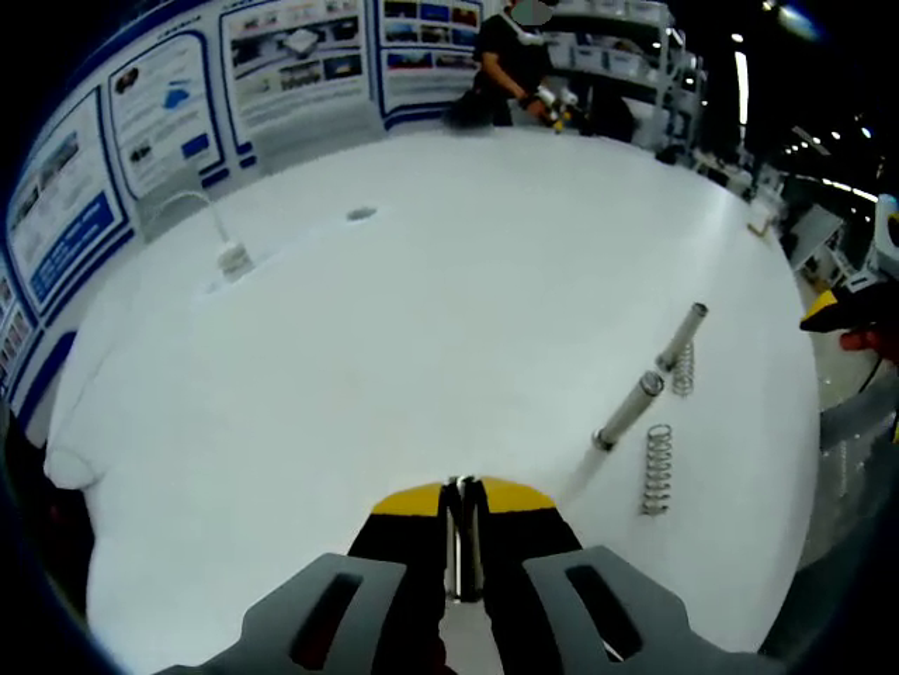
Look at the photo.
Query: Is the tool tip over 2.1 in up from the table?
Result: no
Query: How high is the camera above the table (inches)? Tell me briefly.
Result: The camera is at 5.9 in.
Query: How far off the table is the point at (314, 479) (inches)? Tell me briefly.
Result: Its height is 0.0 in.
